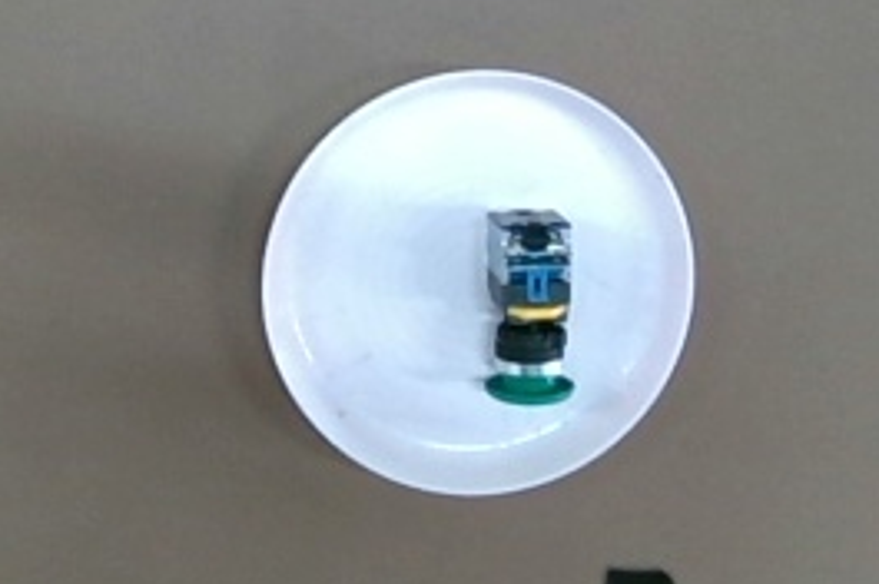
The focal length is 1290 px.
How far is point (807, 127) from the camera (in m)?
0.561
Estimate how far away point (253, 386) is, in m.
0.561
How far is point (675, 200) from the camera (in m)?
0.543
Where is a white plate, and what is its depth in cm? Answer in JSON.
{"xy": [376, 310], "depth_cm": 55.4}
